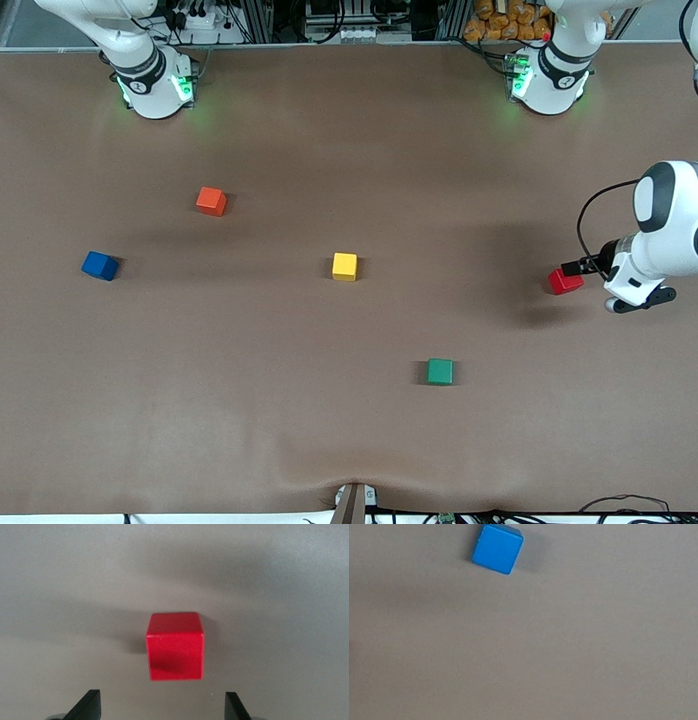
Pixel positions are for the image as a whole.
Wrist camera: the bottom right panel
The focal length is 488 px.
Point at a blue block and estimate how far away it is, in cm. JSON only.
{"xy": [497, 547], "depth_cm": 57.7}
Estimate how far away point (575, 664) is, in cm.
65.9
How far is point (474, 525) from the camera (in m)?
0.621
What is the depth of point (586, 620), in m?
0.644
